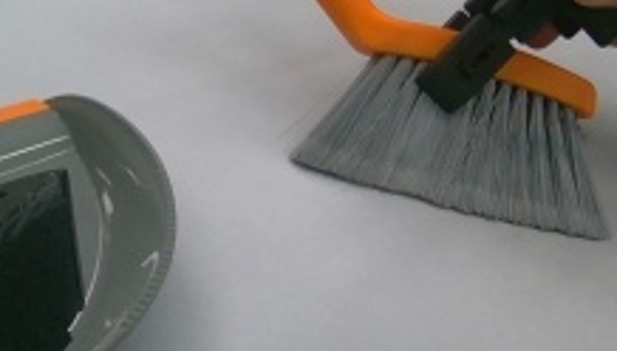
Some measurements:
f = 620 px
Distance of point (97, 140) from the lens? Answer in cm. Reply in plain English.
Looking through the camera, point (97, 140) is about 23.6 centimetres away.
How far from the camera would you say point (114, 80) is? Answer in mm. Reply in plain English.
From the lens, point (114, 80) is about 297 millimetres away.
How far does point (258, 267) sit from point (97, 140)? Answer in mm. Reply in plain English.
Straight-line distance, point (97, 140) to point (258, 267): 80 millimetres.
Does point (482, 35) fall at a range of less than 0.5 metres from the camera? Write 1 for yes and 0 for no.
1
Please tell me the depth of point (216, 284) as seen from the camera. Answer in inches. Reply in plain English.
Seen from the camera, point (216, 284) lies at a depth of 8.3 inches.
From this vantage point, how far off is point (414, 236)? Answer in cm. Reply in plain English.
From the lens, point (414, 236) is about 24.9 centimetres away.
